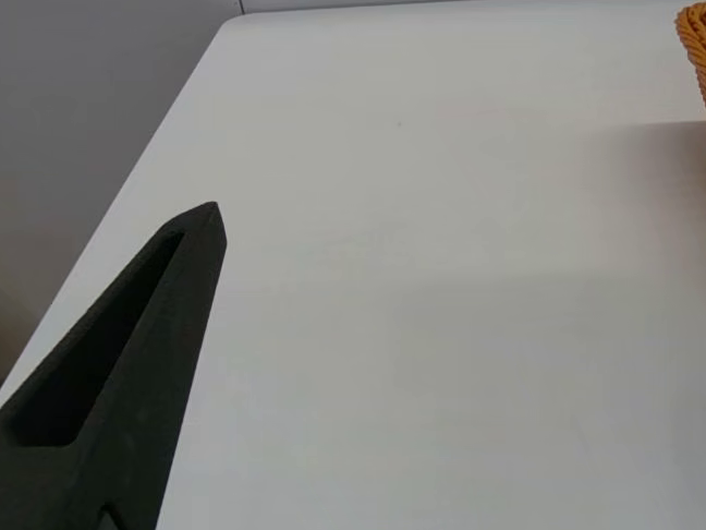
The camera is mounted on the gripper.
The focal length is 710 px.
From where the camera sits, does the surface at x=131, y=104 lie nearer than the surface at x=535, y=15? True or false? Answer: false
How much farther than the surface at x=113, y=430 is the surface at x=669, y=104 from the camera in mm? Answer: 424
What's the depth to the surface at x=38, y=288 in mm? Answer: 1122
